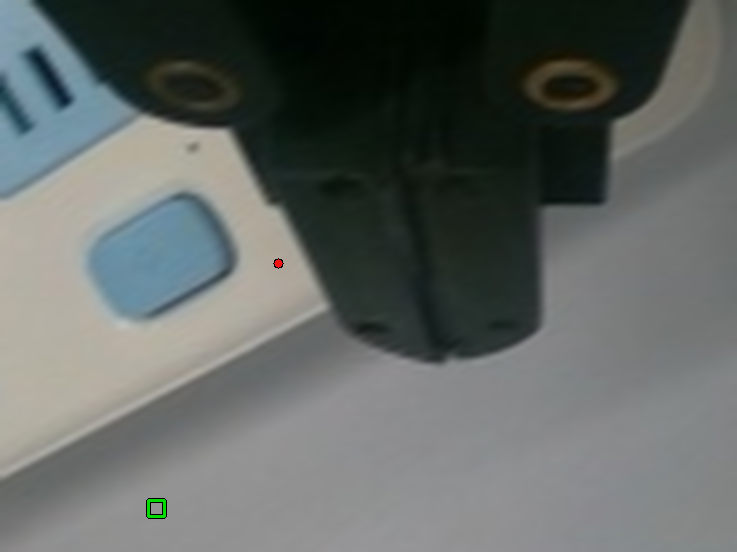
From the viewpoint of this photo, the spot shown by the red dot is 14.1 cm away.
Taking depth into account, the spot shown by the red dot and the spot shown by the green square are 7.0 cm apart.
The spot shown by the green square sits 19.3 cm from the camera.
